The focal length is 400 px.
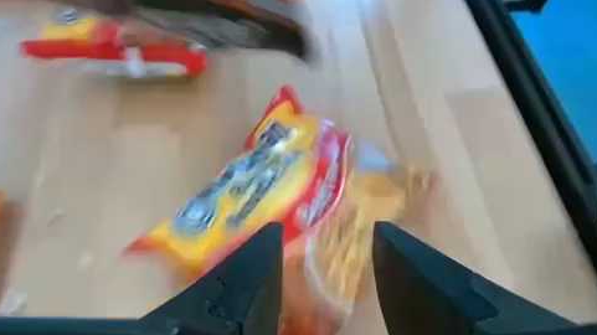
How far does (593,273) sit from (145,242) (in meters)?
0.240

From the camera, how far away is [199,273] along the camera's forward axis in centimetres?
18.8

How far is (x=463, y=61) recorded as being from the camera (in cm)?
30.6

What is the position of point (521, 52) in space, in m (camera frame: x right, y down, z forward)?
(0.168, -0.087, 0.305)

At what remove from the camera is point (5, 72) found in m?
0.301

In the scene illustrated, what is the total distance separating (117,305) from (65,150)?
116 millimetres

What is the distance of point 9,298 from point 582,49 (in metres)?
1.798

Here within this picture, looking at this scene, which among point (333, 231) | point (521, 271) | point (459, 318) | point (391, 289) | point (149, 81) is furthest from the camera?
point (149, 81)

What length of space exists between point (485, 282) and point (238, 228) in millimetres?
132

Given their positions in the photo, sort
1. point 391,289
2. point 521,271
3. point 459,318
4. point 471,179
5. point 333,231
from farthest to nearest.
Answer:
point 471,179 > point 521,271 > point 333,231 > point 391,289 > point 459,318

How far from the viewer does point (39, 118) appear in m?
0.278

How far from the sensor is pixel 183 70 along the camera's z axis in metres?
0.264

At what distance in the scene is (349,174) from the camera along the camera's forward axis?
205mm

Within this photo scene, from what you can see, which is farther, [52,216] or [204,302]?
[52,216]

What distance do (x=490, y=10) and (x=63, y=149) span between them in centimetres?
34.3

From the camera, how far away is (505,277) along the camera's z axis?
0.729 feet

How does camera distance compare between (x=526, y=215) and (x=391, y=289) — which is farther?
(x=526, y=215)

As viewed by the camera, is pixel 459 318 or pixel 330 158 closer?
pixel 459 318

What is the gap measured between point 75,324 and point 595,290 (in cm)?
26.2

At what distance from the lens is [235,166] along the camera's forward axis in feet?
0.688

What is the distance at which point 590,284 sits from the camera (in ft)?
0.724

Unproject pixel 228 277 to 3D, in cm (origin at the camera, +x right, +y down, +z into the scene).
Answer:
(-1.3, 2.0, 7.2)

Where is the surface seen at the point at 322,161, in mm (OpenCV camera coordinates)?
(12, -3, 204)
